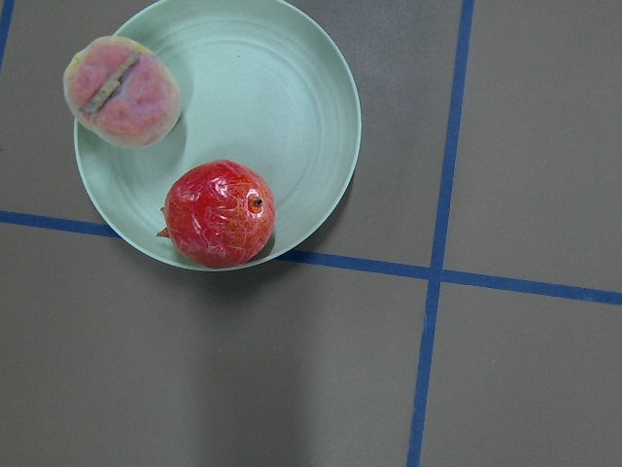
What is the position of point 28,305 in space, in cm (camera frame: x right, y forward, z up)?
(-24.2, 38.3, -6.3)

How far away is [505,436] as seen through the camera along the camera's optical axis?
364 millimetres

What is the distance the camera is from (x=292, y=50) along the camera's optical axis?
380 mm

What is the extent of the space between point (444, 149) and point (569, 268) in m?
0.142

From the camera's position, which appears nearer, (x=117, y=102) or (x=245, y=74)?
(x=117, y=102)

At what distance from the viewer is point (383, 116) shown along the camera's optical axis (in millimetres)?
385

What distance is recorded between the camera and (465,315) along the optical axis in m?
0.372

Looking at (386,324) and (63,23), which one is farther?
(63,23)

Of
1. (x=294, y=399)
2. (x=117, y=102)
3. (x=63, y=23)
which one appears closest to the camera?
(x=117, y=102)

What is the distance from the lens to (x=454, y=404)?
1.205 ft

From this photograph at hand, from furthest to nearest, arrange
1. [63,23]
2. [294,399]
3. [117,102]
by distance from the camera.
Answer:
[63,23] → [294,399] → [117,102]

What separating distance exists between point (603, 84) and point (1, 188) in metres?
0.528

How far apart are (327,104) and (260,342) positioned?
0.207 metres

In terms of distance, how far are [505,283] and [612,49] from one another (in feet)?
0.731

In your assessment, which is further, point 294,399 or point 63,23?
point 63,23

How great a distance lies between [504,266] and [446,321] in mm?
67

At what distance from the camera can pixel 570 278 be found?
37.1 centimetres

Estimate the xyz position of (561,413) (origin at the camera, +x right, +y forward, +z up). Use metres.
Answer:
(0.204, 0.364, -0.148)

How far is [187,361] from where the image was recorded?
37.6cm

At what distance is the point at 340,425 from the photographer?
1.210 feet

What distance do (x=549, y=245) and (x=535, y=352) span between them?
0.292ft

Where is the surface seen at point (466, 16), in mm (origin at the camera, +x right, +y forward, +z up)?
(136, 390, 188)

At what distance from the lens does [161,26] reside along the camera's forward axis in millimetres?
374
